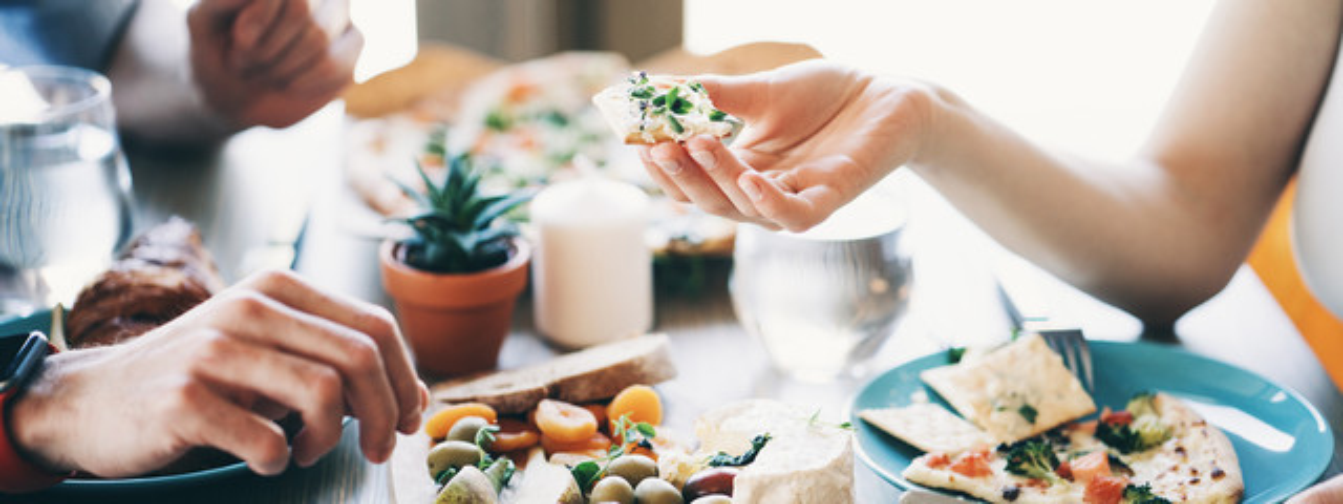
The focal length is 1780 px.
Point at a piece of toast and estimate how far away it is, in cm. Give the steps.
Location: (569, 376)
Endpoints: (435, 400), (670, 358)
Span in the image = √((670 - 435)² + (400 - 358)²) = 239 px
Real span ≈ 12.6 cm
Depth = focal length × real span / span in the image = 1780 × 12.6 / 239 = 93.8 cm
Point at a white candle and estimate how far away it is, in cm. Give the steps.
Location: (592, 261)
Endpoints: (590, 177), (592, 343)
Span in the image = √((592 - 590)² + (343 - 177)²) = 166 px
Real span ≈ 9.6 cm
Depth = focal length × real span / span in the image = 1780 × 9.6 / 166 = 102.9 cm
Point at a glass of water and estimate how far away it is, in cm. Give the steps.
Location: (825, 286)
Endpoints: (758, 339), (905, 221)
Span in the image = √((905 - 758)² + (339 - 221)²) = 189 px
Real span ≈ 10.1 cm
Depth = focal length × real span / span in the image = 1780 × 10.1 / 189 = 95.1 cm
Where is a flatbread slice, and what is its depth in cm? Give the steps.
Location: (1014, 389)
Endpoints: (924, 381), (1090, 395)
Span in the image = √((1090 - 924)² + (395 - 381)²) = 167 px
Real span ≈ 8.5 cm
Depth = focal length × real span / span in the image = 1780 × 8.5 / 167 = 90.6 cm
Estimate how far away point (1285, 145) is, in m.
1.058
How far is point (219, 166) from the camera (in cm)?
125.8
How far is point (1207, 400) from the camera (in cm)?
93.7
